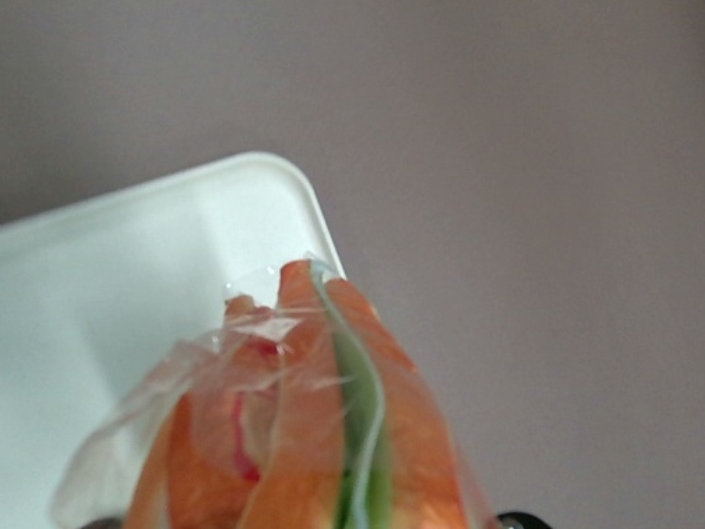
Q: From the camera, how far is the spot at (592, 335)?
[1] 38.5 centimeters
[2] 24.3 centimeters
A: [1] 38.5 centimeters
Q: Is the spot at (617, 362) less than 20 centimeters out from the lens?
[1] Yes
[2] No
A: [2] No
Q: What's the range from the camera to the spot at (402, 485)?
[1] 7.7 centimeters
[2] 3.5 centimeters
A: [1] 7.7 centimeters
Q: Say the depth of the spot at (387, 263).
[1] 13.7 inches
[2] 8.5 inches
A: [1] 13.7 inches
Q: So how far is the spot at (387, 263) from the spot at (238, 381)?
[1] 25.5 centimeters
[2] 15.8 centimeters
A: [1] 25.5 centimeters
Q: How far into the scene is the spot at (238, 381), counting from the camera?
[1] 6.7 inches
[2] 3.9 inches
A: [2] 3.9 inches
